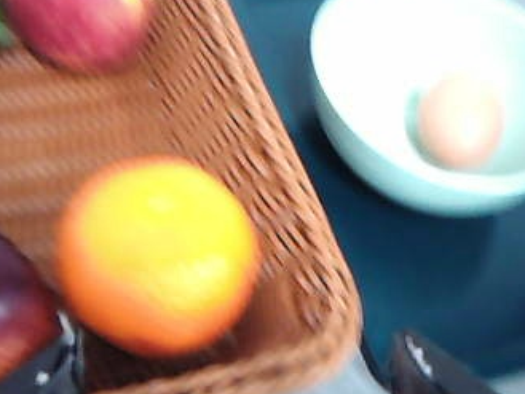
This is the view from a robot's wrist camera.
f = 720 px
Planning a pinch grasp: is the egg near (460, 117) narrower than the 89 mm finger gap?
Yep.

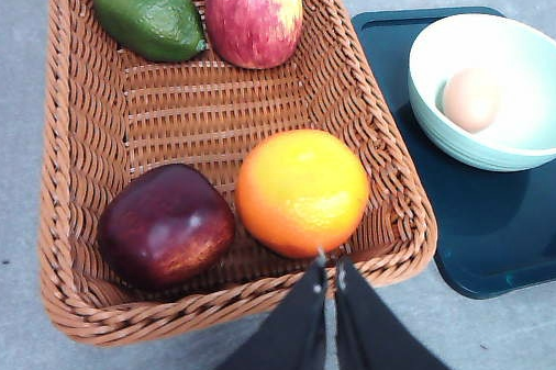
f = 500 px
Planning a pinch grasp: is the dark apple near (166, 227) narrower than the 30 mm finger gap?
Nope.

